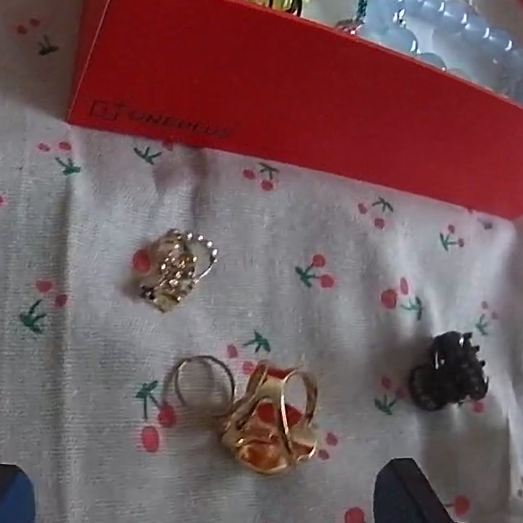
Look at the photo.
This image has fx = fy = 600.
If a scanner read the photo column by column starting from the left, which would it reach first: the black jewelled clip or the sparkly charm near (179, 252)?
Answer: the sparkly charm
Seen by the camera, which item is not farther right, the sparkly charm or the black jewelled clip?
Answer: the sparkly charm
